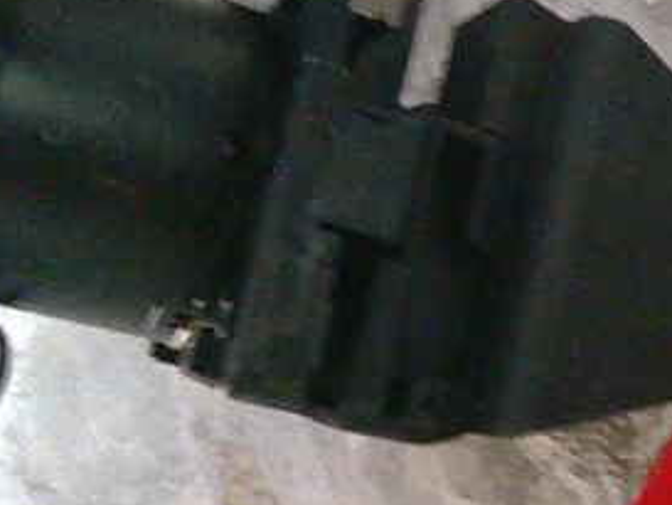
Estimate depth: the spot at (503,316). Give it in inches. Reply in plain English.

About 5.1 inches from the camera.

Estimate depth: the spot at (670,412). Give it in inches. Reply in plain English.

About 7.8 inches from the camera.

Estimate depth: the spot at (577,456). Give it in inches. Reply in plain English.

About 8.1 inches from the camera.

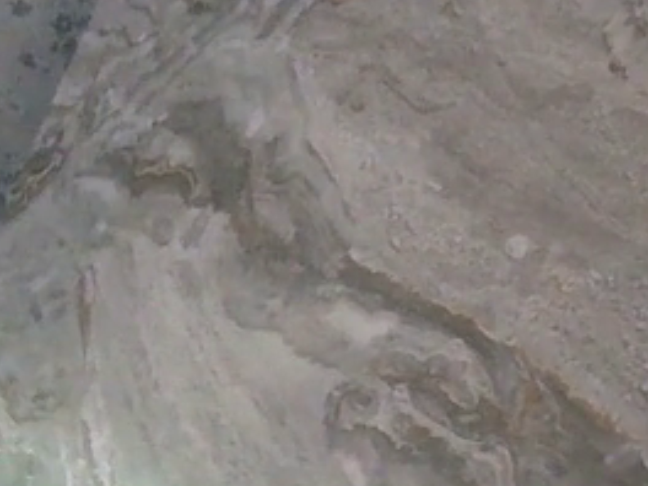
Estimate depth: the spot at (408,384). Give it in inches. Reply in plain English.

About 15.6 inches from the camera.

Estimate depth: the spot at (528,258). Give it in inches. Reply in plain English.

About 14.8 inches from the camera.

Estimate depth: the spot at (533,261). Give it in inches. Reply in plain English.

About 14.7 inches from the camera.

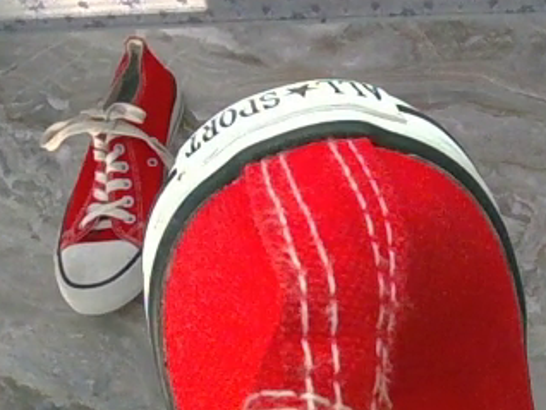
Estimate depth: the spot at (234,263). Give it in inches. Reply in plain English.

About 3.6 inches from the camera.

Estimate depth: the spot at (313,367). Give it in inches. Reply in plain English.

About 2.6 inches from the camera.

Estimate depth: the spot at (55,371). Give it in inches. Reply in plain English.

About 20.9 inches from the camera.

